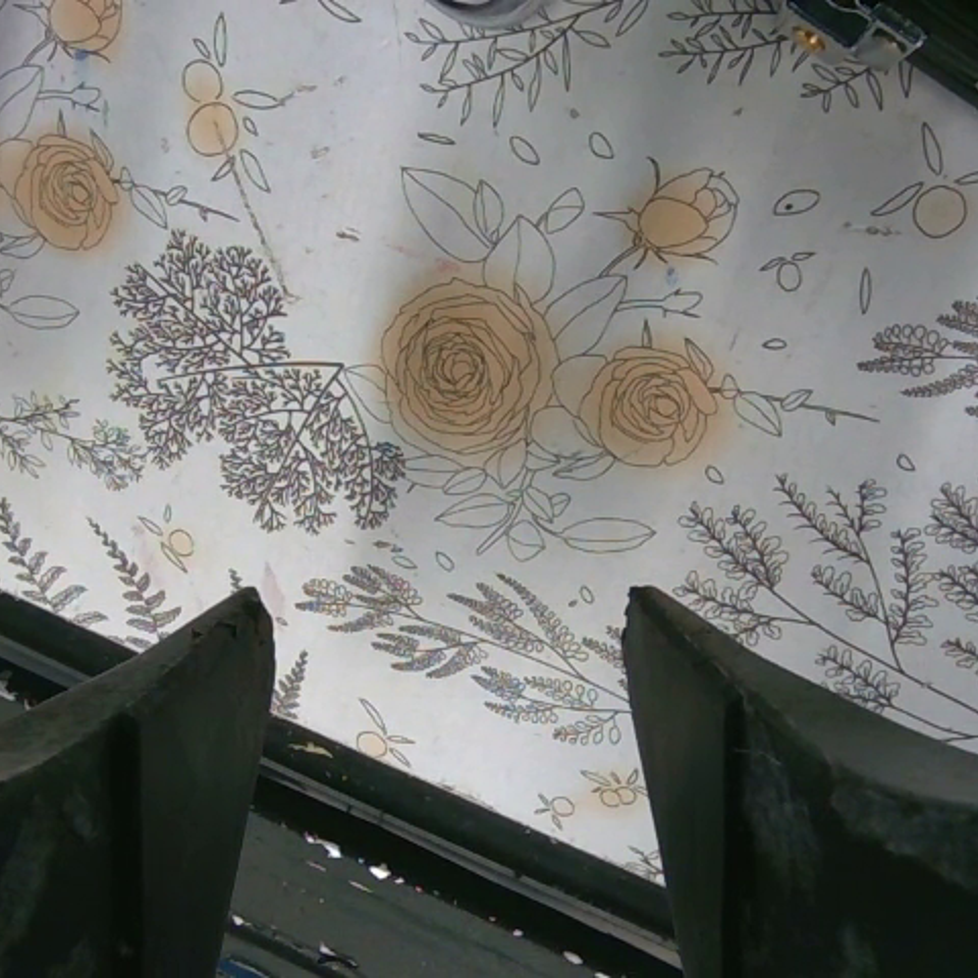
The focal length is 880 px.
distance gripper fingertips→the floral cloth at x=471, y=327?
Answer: 0.072m
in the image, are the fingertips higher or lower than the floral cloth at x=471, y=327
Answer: lower
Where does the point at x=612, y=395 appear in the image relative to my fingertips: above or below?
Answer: above
